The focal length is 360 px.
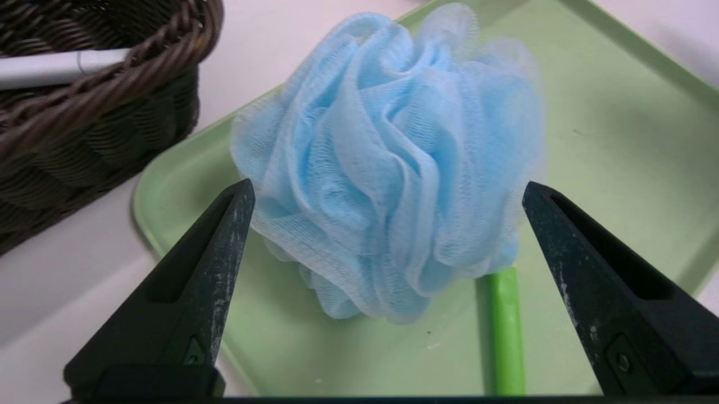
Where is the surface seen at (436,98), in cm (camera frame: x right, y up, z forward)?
(2.6, 3.6, 12.2)

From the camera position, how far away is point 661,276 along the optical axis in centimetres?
7.9

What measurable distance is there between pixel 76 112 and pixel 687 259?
0.332 m

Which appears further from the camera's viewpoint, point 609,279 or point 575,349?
point 575,349

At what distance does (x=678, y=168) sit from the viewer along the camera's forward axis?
254mm

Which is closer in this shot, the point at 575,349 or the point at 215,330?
the point at 215,330

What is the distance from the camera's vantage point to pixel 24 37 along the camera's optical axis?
24.4cm

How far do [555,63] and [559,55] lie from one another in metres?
0.010

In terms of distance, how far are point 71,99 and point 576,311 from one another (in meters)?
0.178

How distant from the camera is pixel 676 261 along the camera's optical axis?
0.740ft

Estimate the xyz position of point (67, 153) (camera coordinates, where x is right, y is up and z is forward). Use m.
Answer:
(-0.128, 0.022, 0.157)

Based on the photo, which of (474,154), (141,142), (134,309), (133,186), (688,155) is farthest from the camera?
(688,155)

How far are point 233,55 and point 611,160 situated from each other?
28.5 centimetres

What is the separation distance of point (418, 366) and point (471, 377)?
0.028 metres

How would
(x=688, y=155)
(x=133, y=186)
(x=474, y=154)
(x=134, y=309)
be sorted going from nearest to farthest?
(x=134, y=309), (x=474, y=154), (x=133, y=186), (x=688, y=155)

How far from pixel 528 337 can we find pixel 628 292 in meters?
0.143

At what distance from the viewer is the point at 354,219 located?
0.131 metres

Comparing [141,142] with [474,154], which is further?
[141,142]

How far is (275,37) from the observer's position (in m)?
0.281

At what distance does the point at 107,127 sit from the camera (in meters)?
0.158

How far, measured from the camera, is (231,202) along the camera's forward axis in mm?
107

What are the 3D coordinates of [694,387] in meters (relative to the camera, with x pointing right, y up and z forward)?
(0.057, -0.031, 0.061)

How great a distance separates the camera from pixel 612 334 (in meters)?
0.079
